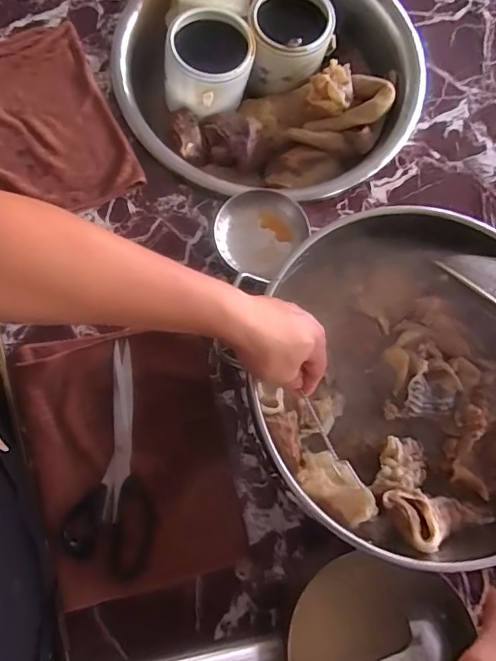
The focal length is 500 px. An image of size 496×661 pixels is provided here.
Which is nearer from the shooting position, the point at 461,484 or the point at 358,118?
the point at 461,484

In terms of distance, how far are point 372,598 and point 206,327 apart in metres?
0.40

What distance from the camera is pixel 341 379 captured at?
602mm

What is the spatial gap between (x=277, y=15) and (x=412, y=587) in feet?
2.67

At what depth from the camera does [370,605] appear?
597mm

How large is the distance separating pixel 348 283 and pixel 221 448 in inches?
9.62

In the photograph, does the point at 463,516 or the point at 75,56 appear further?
the point at 75,56

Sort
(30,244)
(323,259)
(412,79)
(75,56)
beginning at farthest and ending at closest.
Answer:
(412,79) → (75,56) → (323,259) → (30,244)

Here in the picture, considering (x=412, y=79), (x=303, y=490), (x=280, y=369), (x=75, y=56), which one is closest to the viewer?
(x=280, y=369)

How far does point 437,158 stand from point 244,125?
27.6 centimetres

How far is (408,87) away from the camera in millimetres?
737

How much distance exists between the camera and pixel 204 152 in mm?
758

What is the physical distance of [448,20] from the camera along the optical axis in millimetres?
769

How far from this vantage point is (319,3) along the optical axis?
2.446ft

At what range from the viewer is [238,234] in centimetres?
64.0

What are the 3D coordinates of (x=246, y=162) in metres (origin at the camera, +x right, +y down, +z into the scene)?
(-0.004, -0.259, 0.751)

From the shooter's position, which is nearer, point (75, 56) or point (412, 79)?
point (75, 56)

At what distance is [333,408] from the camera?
0.59 metres

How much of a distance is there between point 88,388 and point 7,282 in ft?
0.95

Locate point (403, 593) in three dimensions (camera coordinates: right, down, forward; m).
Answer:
(0.167, 0.285, 0.601)

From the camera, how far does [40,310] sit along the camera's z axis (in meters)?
0.34

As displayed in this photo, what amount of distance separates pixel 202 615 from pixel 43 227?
0.46 metres

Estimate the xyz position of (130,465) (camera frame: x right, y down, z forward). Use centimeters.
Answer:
(-13.5, 15.1, 57.2)
